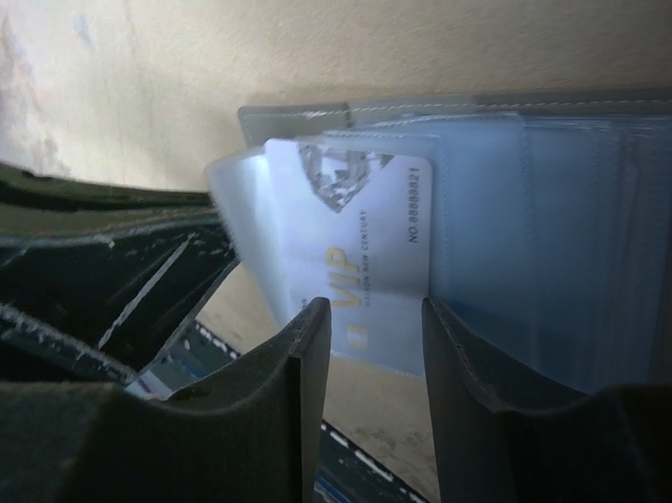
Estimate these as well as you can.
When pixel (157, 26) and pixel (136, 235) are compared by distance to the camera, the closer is pixel (136, 235).
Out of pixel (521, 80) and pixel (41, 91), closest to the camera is pixel (521, 80).
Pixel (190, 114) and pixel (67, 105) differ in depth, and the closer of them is pixel (190, 114).
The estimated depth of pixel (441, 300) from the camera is 14.5 cm.
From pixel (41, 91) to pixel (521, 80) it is 33.7 cm.
